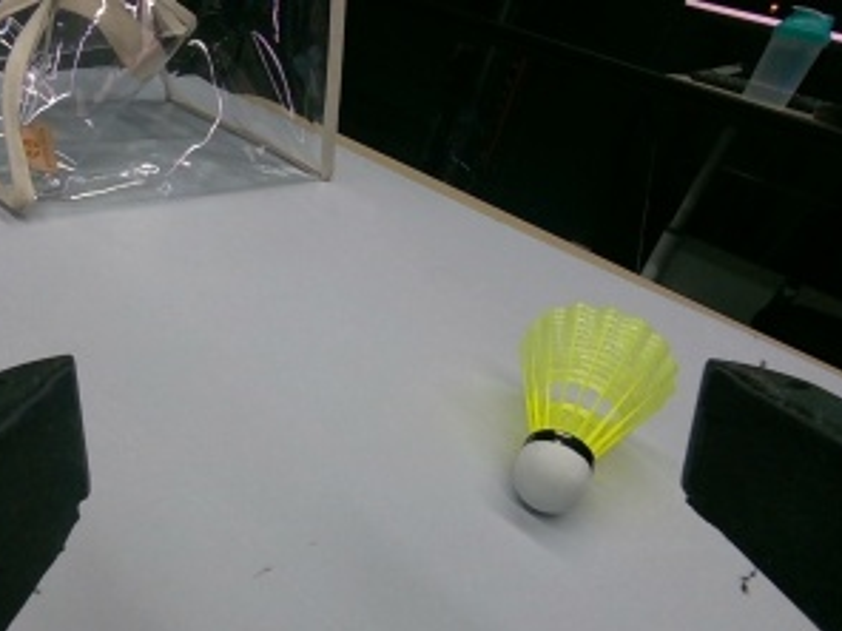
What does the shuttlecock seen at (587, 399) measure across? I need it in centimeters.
5.0 cm.
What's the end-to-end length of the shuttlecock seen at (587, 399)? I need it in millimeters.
77 mm.
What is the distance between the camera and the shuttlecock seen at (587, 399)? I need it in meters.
0.237 m.
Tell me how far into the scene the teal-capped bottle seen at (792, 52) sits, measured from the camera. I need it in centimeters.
99.5 cm.
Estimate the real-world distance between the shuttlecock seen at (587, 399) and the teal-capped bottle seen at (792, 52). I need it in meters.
1.111 m.
